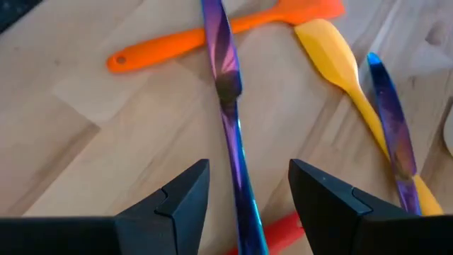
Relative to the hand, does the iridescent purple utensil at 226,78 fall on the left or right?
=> The iridescent purple utensil at 226,78? left.
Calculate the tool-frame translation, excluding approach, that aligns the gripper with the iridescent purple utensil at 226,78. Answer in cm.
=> It's 1.4 cm left and 3.1 cm up in the gripper's frame.
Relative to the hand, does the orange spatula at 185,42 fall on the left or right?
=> The orange spatula at 185,42? left.
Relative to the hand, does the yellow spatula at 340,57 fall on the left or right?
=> The yellow spatula at 340,57? right.
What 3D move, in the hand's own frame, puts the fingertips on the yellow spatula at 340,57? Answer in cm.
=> The TCP reaches the yellow spatula at 340,57 after a tool-frame translation of 8.0 cm right, 4.3 cm up and 10.3 cm forward.
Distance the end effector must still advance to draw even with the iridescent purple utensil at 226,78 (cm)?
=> Something like 7.1 cm.
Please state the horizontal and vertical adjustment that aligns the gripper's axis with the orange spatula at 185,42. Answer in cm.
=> To line the gripper up with the orange spatula at 185,42 in its own frame, it should move 4.5 cm left and 5.5 cm up.
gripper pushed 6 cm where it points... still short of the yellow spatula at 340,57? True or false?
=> True.
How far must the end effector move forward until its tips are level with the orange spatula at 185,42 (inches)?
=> Roughly 3.4 in ahead of the tips.
